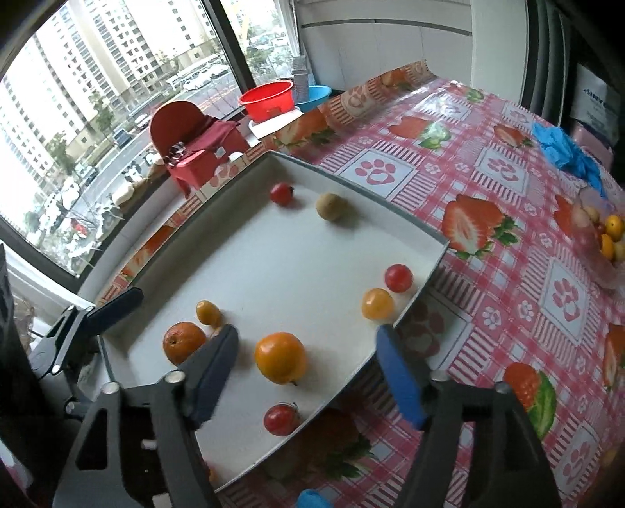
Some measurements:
Which is closer to the camera if you compare point <155, 377> and point <480, 108>?
=> point <155, 377>
i need the depth for point <151, 176>
=> approximately 1098 mm
distance camera point <360, 191>
=> approximately 192 mm
